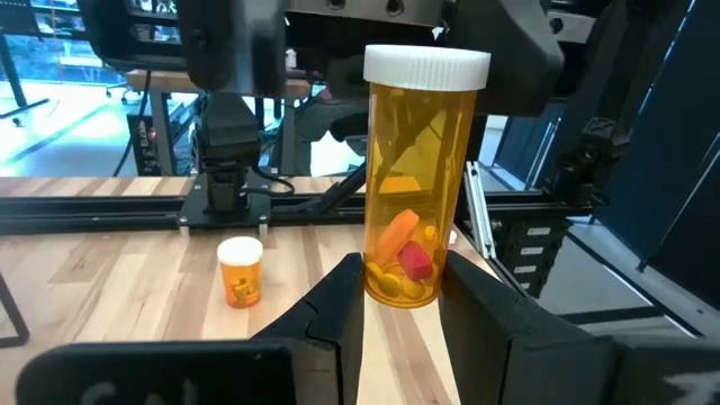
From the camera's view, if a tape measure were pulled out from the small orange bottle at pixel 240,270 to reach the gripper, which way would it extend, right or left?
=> Right
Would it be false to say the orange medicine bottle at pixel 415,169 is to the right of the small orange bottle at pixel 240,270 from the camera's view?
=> No
